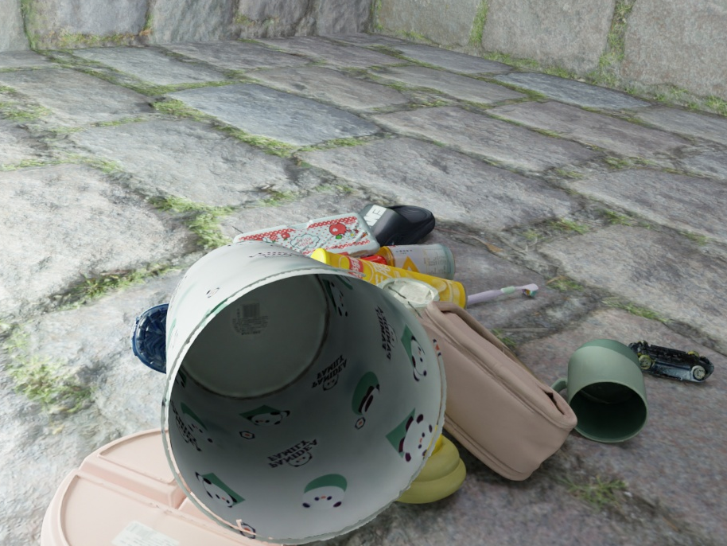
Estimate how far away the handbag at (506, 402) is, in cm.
82.3
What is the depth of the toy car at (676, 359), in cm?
94.8
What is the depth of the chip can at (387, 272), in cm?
96.6
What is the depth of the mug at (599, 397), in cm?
84.8
